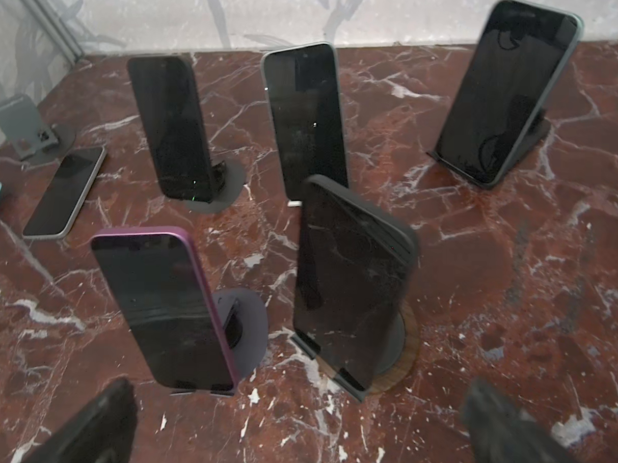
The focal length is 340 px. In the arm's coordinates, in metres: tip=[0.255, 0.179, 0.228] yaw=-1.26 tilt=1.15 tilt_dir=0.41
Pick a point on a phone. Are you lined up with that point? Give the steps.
Phone: pixel (350, 281)
Spot straight below the gripper: (351, 456)
Gap right in the image ≈ 0.016 m
Gap up in the image ≈ 0.070 m
Image right, in the arm's axes = (cos(yaw), sin(yaw)) = (cos(-1.26), sin(-1.26)) = (0.306, -0.952)
Image up, in the arm's axes = (-sin(yaw), cos(yaw)) = (0.952, 0.306)
Move = gap right × image right + gap up × image up = 0.016 × (0.306, -0.952) + 0.070 × (0.952, 0.306) = (0.072, 0.006) m
New position = tip + move = (0.255, 0.179) + (0.072, 0.006) = (0.327, 0.185) m
Length of the move = √(0.072² + 0.006²) = 0.072 m
Lined up (within 0.02 m)? 0.072 ≥ 0.02, so no
